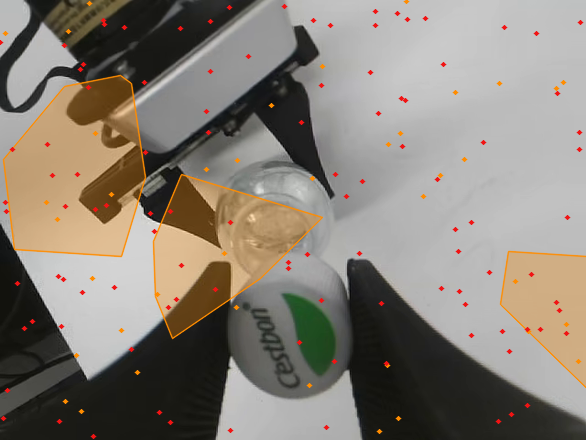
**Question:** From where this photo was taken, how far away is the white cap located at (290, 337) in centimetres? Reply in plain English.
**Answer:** It's roughly 10.6 cm from the lens.

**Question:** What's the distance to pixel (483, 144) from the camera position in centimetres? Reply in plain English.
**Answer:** I'd say 32.4 cm.

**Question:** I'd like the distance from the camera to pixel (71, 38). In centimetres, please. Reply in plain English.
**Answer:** Approximately 19.4 cm.

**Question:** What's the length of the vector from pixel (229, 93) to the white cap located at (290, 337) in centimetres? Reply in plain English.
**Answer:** Around 9.0 cm, point to point.

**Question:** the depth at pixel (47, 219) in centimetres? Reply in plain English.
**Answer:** Pixel (47, 219) sits about 31.8 cm away.

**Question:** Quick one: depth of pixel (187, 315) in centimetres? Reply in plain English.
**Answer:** It's roughly 9.0 cm from the lens.

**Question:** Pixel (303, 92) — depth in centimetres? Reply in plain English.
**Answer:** It's 23.4 cm away.

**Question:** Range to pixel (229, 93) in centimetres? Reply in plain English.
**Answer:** Its depth is about 15.8 cm.

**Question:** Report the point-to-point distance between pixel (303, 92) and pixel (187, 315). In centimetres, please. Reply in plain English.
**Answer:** Roughly 16.7 cm in a straight line.

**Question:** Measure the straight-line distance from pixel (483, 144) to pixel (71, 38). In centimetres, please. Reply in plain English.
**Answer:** About 26.6 cm apart.

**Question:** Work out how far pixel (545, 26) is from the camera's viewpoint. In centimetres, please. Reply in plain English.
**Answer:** I'd estimate 31.6 cm.

